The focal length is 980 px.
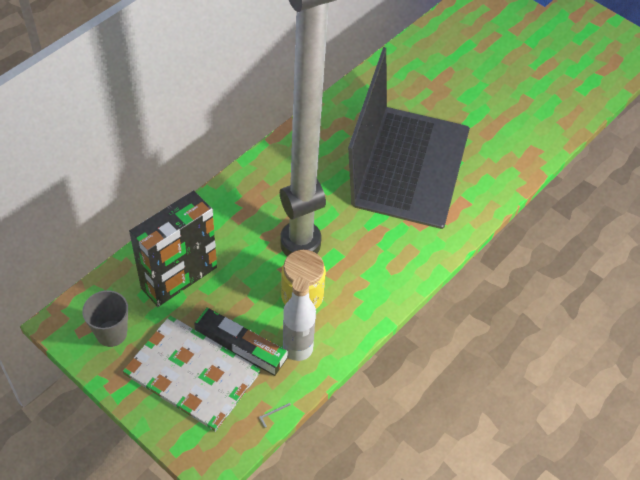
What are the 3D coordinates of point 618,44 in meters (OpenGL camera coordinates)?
(0.749, 0.491, -2.471)

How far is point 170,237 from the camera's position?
1.836 m

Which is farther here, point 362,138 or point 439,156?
point 439,156

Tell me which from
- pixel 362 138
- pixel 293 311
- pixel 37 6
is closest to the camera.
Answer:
pixel 293 311

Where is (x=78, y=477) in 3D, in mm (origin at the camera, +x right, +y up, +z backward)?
(-590, -580, -2404)

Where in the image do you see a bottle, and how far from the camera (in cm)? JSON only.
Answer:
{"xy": [299, 322], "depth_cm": 180.5}

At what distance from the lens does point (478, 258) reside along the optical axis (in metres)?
2.825

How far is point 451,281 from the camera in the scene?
9.109ft

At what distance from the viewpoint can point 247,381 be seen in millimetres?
1878

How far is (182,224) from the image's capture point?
1847 mm

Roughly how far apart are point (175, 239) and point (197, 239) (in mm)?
65

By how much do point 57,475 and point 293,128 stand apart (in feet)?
3.838

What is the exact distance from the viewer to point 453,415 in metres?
2.540

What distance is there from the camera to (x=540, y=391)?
8.497ft

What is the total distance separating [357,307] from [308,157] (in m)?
0.360

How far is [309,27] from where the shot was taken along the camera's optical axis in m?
1.540

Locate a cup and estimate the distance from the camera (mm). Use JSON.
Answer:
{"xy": [107, 315], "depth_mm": 1938}

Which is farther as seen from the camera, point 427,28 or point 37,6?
point 37,6

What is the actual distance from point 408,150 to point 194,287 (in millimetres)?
587
